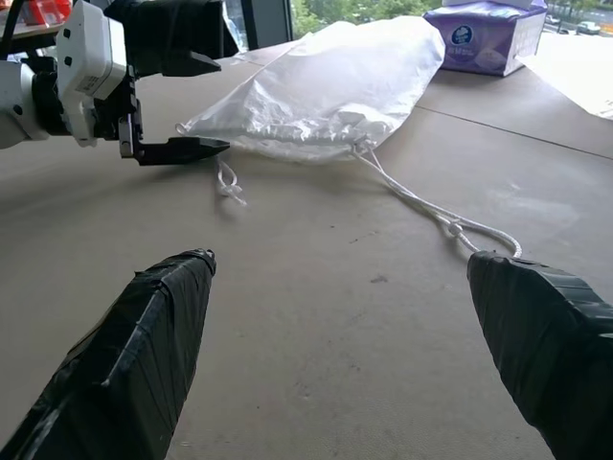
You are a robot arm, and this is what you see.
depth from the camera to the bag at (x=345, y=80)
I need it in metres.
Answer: ~0.32 m.
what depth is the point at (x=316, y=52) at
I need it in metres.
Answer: ~0.35 m.
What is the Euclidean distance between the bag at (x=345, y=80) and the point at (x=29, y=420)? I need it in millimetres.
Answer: ~321 mm.
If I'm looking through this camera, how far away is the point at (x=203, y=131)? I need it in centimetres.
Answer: ~32 cm.
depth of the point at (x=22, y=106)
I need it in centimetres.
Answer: ~25 cm.
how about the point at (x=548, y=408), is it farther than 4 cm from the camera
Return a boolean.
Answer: True
